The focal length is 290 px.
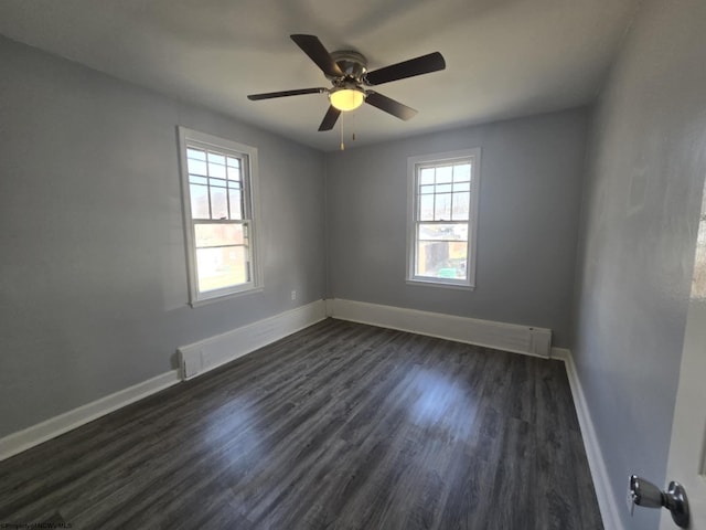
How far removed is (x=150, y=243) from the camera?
2551 mm

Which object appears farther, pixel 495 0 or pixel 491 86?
pixel 491 86

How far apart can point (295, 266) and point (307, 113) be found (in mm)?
1971

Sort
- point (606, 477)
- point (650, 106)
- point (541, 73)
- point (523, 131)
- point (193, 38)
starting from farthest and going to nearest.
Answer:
point (523, 131) > point (541, 73) > point (193, 38) > point (606, 477) > point (650, 106)

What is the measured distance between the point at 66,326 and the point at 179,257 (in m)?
0.93

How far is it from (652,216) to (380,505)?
184cm

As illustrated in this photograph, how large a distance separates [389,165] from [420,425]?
3157 millimetres

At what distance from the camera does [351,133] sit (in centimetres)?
364

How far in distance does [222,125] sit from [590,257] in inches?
143

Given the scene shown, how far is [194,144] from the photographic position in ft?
9.39

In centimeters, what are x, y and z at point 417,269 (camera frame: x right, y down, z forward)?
(89, 7, 402)

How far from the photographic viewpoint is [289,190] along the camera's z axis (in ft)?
12.9

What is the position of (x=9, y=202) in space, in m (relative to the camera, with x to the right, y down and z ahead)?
(-2.18, -0.40, 1.85)

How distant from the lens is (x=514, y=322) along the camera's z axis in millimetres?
3377

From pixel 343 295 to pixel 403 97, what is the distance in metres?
2.89

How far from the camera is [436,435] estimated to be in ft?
6.74

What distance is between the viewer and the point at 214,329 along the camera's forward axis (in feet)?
10.2

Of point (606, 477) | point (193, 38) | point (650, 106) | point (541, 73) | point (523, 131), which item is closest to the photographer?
point (650, 106)

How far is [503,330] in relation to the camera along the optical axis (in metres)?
3.41

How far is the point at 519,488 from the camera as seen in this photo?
1.63m

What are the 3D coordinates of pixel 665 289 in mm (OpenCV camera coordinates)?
(1091, 87, 1020)

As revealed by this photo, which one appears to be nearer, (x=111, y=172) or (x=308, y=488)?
(x=308, y=488)

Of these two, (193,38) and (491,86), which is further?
(491,86)
